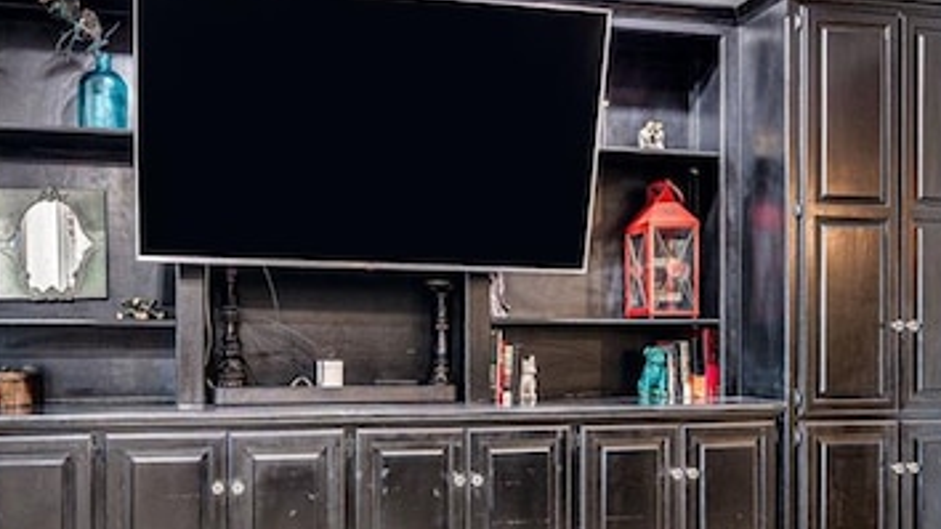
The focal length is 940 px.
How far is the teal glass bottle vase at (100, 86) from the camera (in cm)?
327.7
